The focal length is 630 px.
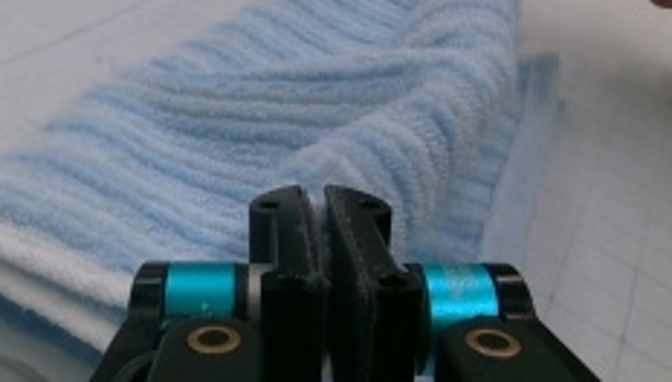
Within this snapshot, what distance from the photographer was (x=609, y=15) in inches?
17.40

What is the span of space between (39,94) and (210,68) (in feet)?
0.212

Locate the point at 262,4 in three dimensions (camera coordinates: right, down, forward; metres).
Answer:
(-0.034, -0.084, 0.285)

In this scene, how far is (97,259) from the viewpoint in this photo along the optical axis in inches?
5.17

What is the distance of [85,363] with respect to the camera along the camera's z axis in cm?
12.5

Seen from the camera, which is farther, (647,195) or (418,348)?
(647,195)

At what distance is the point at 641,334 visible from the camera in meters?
0.213

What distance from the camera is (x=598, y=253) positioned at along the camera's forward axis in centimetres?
23.9

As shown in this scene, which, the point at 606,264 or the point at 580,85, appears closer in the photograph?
the point at 606,264

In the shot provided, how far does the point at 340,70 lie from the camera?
208 millimetres

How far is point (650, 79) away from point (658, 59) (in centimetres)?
3.6

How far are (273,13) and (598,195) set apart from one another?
6.12 inches

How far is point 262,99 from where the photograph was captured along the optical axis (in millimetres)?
203

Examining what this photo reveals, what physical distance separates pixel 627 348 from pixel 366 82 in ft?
0.381

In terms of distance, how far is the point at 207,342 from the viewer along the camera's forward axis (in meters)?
0.072

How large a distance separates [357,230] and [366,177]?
2.81 inches

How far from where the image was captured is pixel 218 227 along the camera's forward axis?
0.168 metres

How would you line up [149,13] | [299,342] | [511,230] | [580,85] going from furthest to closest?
1. [580,85]
2. [149,13]
3. [511,230]
4. [299,342]

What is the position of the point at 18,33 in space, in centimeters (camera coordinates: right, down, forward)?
(-12.3, -6.1, 23.1)

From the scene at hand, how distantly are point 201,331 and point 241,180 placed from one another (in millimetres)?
119

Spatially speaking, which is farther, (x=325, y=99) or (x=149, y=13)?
(x=149, y=13)

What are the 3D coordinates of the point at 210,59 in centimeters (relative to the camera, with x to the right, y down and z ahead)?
(-5.0, -5.2, 24.5)

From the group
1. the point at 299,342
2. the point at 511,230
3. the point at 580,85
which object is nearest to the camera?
the point at 299,342
